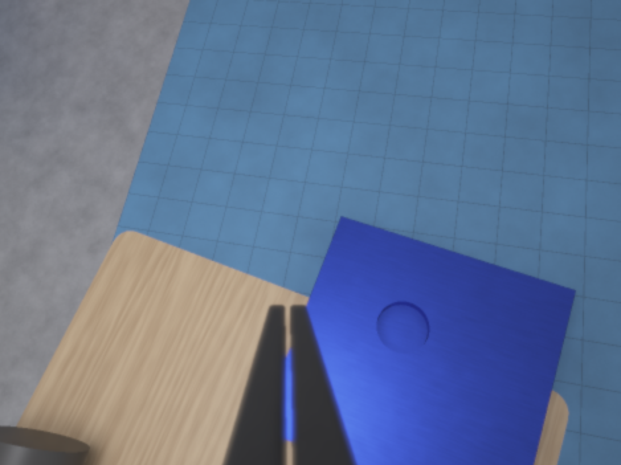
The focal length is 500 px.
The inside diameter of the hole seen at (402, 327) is 32 mm.
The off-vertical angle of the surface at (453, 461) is 90 degrees.
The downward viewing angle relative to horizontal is 70 degrees.
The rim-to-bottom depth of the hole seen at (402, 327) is 11 mm.
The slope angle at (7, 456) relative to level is 14 degrees.
